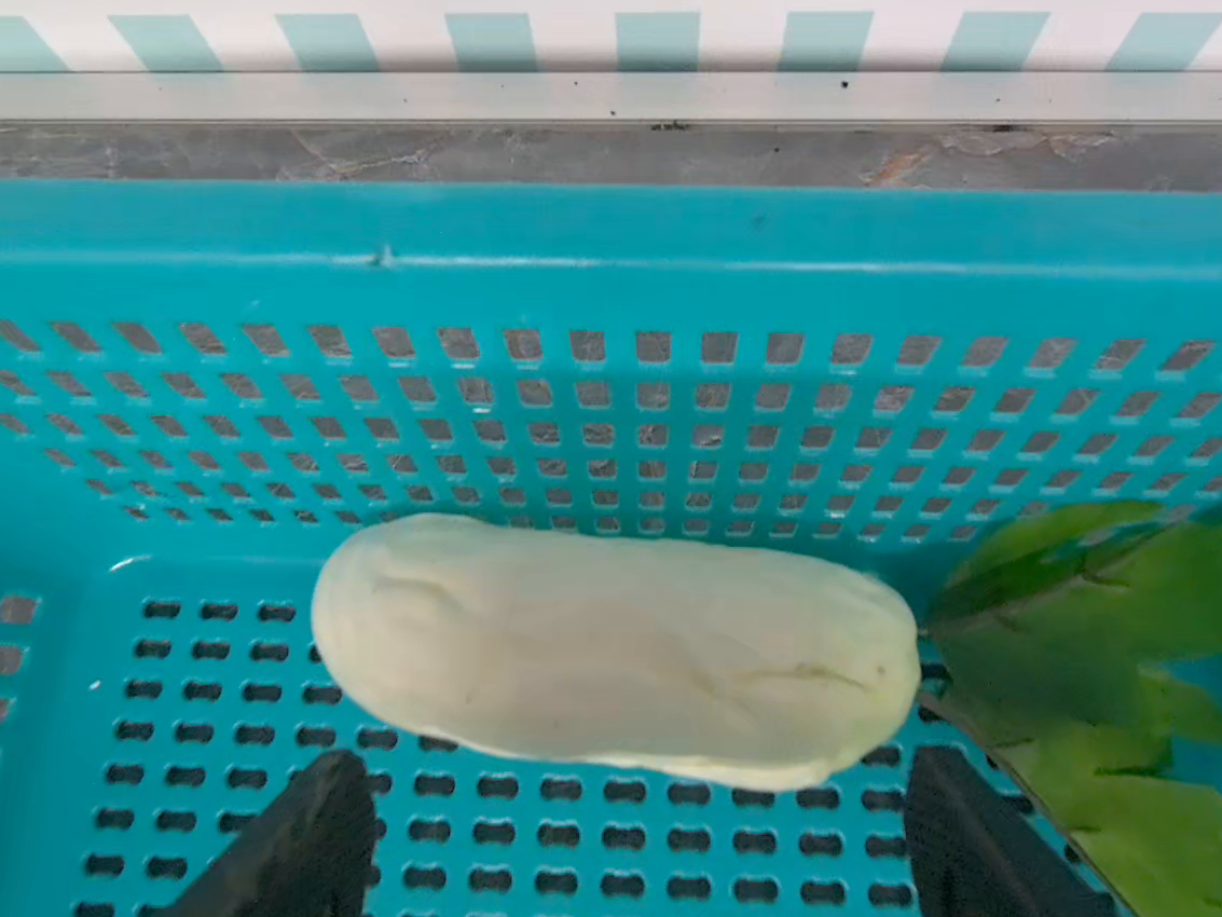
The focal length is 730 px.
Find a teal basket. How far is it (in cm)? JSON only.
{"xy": [628, 263], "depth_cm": 10.4}
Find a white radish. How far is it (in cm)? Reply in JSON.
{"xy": [607, 656], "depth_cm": 13.6}
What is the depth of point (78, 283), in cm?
10.9
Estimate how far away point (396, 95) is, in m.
0.27
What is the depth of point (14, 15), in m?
0.26
